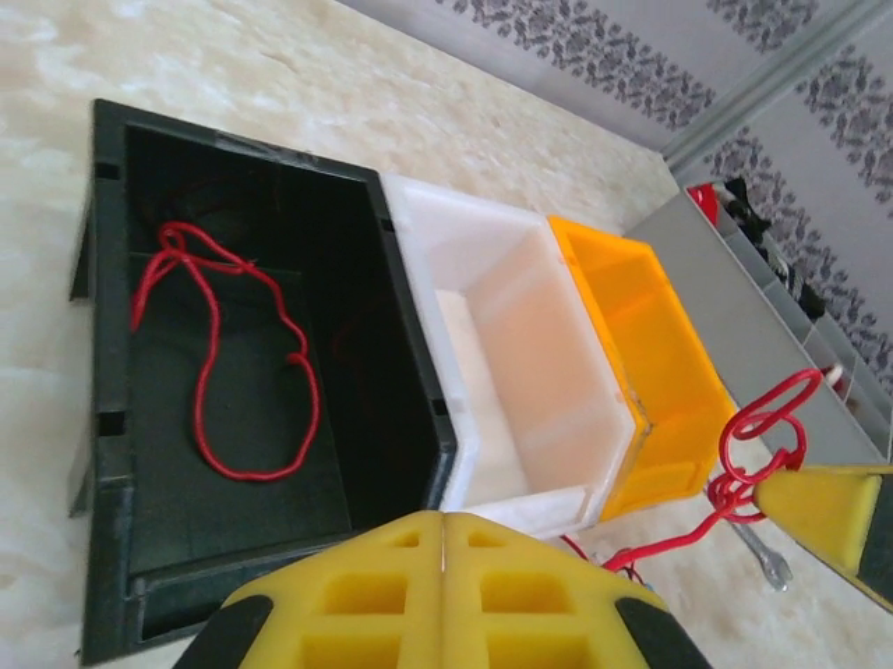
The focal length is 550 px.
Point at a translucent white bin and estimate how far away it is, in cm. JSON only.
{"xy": [544, 425], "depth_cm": 32.6}
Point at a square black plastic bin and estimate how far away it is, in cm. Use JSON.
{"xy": [182, 533], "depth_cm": 21.2}
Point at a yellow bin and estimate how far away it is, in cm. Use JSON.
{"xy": [677, 397], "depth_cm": 39.0}
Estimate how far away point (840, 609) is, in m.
0.47
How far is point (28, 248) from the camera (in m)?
0.23
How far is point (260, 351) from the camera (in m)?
0.27
